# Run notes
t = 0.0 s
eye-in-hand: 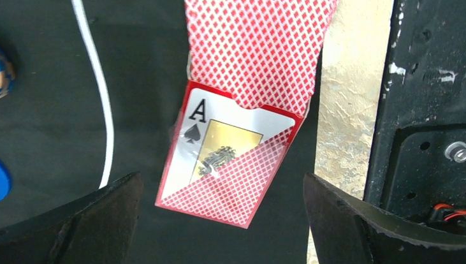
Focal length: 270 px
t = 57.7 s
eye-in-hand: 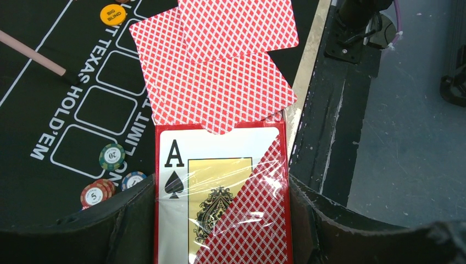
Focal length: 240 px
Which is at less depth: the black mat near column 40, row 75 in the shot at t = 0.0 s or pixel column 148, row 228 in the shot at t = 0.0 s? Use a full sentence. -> The closer one is the black mat near column 40, row 75 in the shot at t = 0.0 s.
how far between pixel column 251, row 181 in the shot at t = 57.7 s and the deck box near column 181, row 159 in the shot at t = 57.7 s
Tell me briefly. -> They're about 3.4 cm apart.
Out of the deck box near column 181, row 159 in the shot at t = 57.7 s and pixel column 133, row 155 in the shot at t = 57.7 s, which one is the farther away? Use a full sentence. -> The farther one is pixel column 133, row 155 in the shot at t = 57.7 s.
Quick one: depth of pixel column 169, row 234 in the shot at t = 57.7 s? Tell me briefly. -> I'd say 10.3 cm.
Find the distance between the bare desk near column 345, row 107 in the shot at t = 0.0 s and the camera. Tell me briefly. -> Approximately 17.0 cm.
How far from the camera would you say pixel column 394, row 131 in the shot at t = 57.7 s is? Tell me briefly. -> Maybe 43.5 cm.
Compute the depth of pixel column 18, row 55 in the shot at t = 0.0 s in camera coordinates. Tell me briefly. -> Its depth is about 15.6 cm.
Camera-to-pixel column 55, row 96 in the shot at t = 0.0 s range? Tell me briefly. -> I'd say 16.7 cm.
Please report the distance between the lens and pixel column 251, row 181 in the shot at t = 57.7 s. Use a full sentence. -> Pixel column 251, row 181 in the shot at t = 57.7 s sits about 10.8 cm away.
